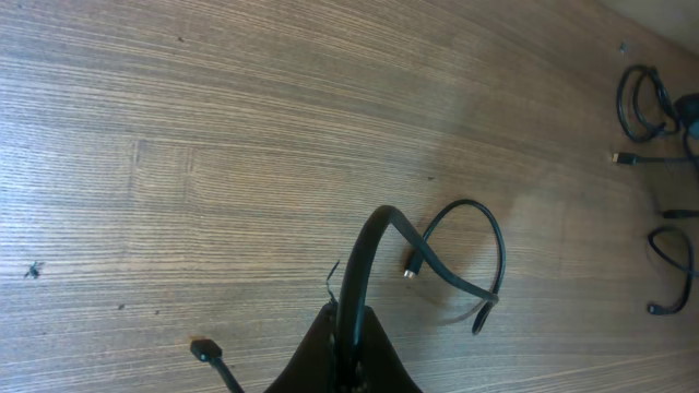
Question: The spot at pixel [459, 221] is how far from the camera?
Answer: Approximately 0.379 metres

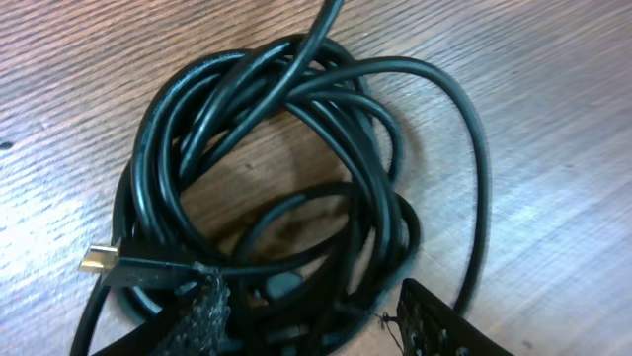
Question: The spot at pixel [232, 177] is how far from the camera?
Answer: Approximately 0.133 metres

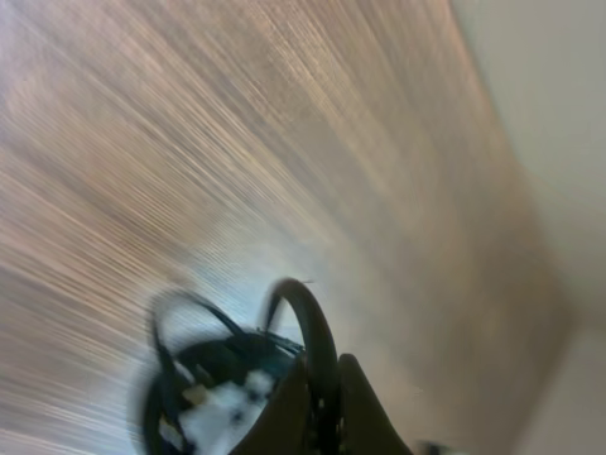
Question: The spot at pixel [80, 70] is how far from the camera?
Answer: Approximately 0.227 metres

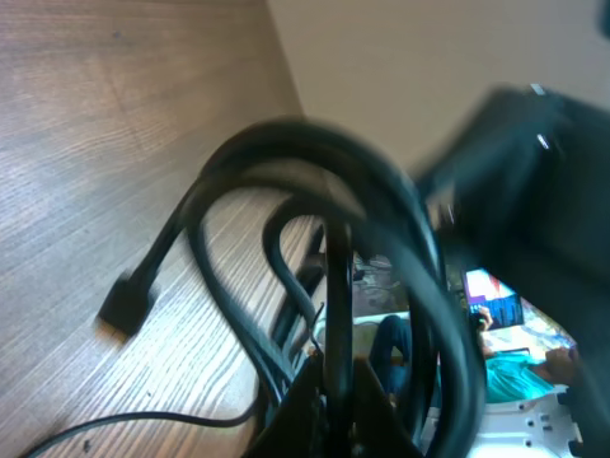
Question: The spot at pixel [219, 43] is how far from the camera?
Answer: Approximately 0.583 metres

